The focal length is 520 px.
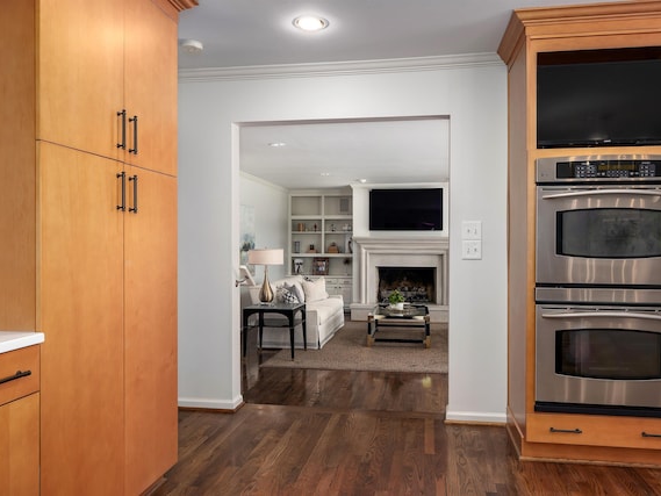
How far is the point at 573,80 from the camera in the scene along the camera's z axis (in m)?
2.77

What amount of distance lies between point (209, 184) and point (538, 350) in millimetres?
2442

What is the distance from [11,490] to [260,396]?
2.78m

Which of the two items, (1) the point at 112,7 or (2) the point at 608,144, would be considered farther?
(2) the point at 608,144

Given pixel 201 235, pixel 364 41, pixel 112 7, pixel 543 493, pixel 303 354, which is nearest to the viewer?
pixel 112 7

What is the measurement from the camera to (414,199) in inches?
365

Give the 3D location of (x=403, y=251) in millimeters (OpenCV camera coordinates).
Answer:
(1333, 64, 9367)

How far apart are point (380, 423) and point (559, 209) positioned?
177 cm

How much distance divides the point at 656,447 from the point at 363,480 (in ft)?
5.12

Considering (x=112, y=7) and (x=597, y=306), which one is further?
(x=597, y=306)

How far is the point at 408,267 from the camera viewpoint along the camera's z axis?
960 centimetres

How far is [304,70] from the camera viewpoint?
358 cm

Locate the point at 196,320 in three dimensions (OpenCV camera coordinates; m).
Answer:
(-0.96, 0.52, 3.76)

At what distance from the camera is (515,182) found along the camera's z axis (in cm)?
314

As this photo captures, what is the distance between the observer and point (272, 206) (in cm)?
979

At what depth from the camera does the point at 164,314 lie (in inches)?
99.7

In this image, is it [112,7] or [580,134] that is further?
[580,134]

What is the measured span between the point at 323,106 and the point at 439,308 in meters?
5.90

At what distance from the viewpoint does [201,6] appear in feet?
8.82

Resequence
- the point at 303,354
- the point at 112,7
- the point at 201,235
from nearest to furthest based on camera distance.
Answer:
the point at 112,7, the point at 201,235, the point at 303,354

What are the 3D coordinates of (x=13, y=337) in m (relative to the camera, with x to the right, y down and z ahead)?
(-0.98, 0.28, 1.63)

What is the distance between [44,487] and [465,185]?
2768mm

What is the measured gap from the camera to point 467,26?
2915 mm
